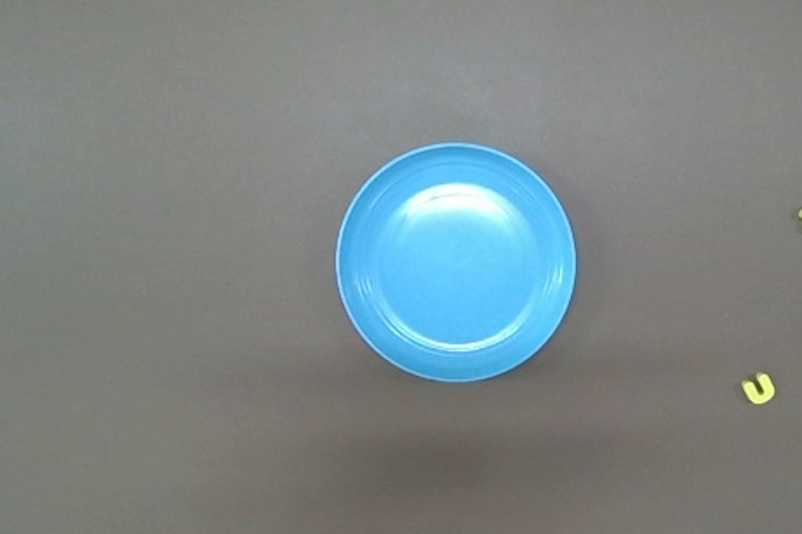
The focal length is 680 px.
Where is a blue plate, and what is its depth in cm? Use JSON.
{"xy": [456, 244], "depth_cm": 57.3}
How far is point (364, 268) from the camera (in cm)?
56.8
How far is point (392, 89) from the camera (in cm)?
56.0
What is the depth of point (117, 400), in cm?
59.7
